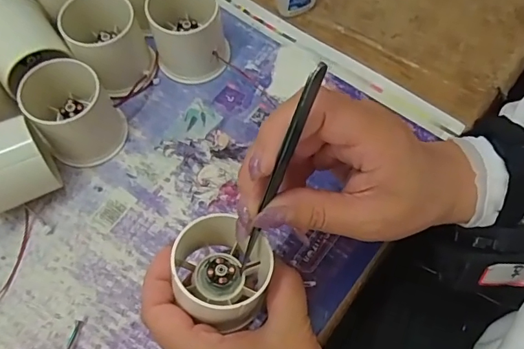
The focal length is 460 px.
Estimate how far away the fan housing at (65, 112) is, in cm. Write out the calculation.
Endpoints: (36, 65), (108, 160)
Real size ≈ 8.4 cm
Size in pixels = √((108 - 36)² + (160 - 65)²) = 119 px
Depth = focal length · real size / size in pixels = 460 · 8.4 / 119 = 32.5 cm
